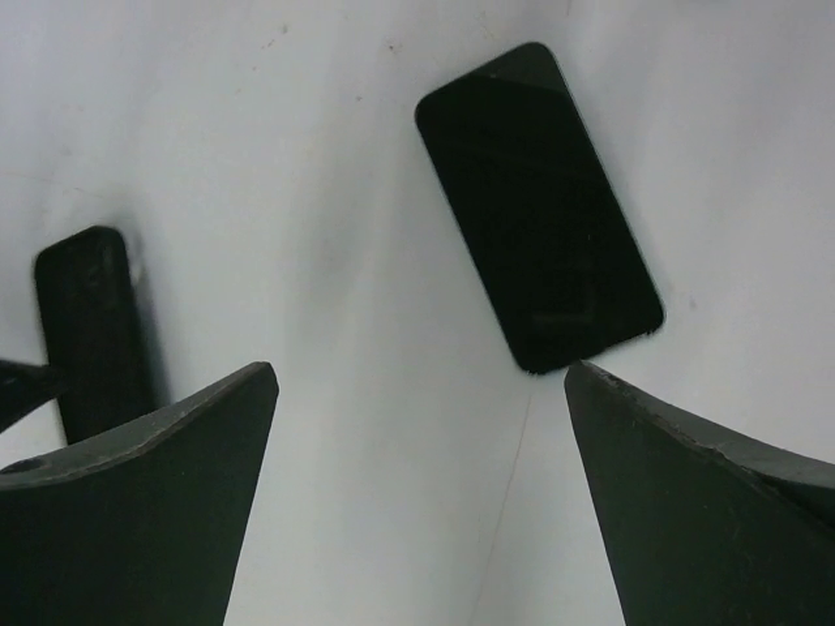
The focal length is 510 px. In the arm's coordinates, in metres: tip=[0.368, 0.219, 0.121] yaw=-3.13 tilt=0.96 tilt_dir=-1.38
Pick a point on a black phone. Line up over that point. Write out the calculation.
Black phone: at (94, 338)
Going straight down, the gripper lands at: (476, 357)
Offset right in the image ~ -0.235 m
Offset up in the image ~ 0.012 m
Image right, in the arm's axes = (cos(yaw), sin(yaw)) = (cos(-3.13), sin(-3.13)) = (-1.000, -0.012)
Image up, in the arm's axes = (-sin(yaw), cos(yaw)) = (0.012, -1.000)
Move = offset right * image right + offset up * image up = -0.235 * (-1.000, -0.012) + 0.012 * (0.012, -1.000) = (0.235, -0.009) m
Goal = tip + move = (0.368, 0.219) + (0.235, -0.009) = (0.603, 0.210) m
Length of the move = sqrt(0.235**2 + (-0.009)**2) = 0.235 m
Lined up to begin with (within 0.02 m)? 0.235 >= 0.02, so no
